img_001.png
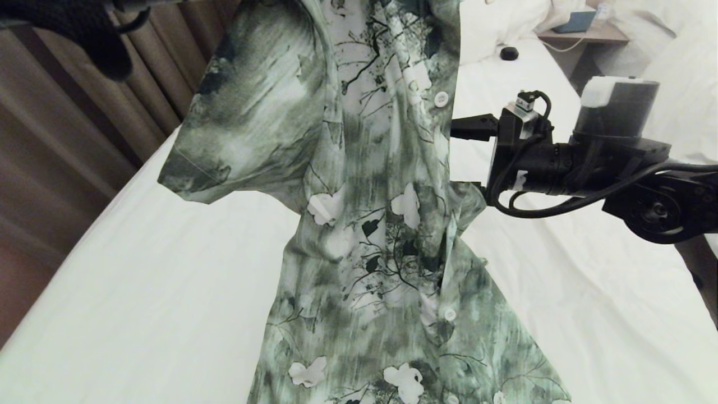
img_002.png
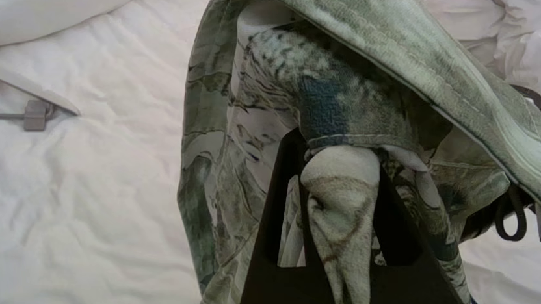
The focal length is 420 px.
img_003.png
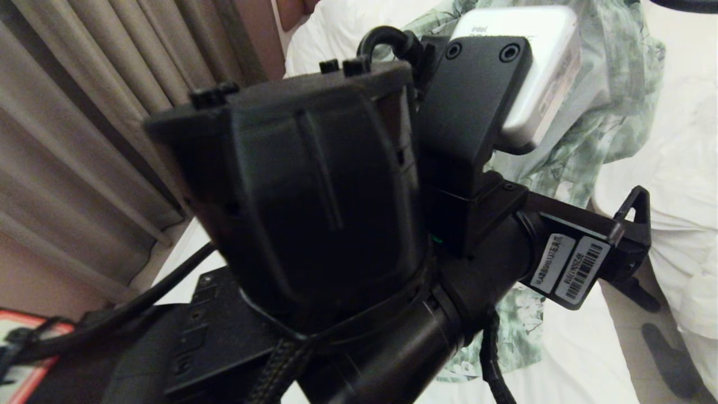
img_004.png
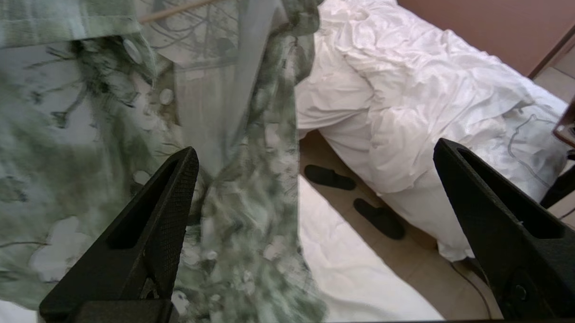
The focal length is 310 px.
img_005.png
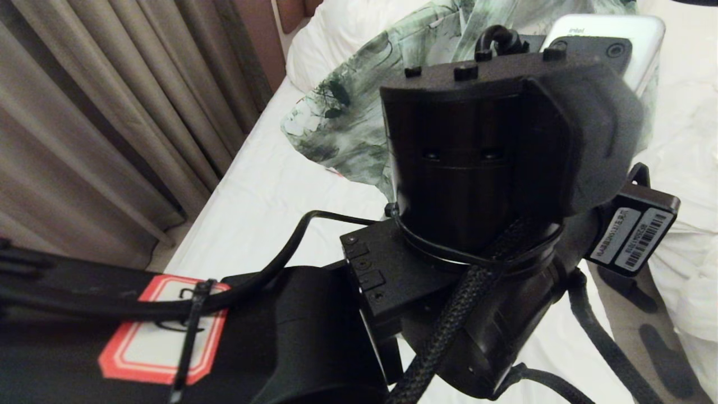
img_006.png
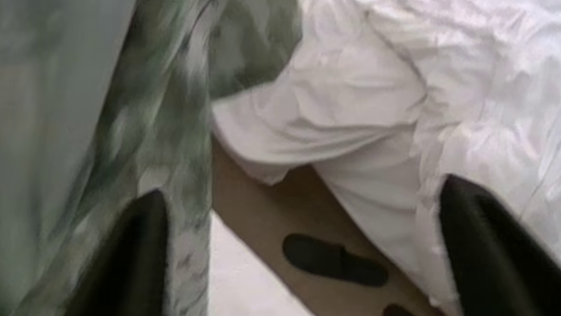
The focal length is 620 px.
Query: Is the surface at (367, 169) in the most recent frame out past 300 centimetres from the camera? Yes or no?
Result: No.
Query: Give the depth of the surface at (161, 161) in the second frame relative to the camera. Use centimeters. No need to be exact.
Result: 62 centimetres.
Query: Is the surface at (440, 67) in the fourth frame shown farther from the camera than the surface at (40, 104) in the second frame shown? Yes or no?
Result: Yes.
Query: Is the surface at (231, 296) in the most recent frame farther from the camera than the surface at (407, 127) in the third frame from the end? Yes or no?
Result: No.
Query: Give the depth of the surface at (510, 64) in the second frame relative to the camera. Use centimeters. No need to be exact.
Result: 103 centimetres.
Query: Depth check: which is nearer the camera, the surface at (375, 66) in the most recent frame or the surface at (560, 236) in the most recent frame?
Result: The surface at (560, 236) in the most recent frame.
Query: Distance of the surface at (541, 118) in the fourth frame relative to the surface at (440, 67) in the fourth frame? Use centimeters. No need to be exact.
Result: 62 centimetres.
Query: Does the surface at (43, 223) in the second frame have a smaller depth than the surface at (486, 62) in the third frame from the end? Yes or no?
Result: Yes.
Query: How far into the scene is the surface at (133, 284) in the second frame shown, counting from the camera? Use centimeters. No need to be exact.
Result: 50 centimetres.
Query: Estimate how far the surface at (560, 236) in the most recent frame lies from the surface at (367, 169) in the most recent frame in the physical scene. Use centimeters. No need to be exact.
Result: 39 centimetres.
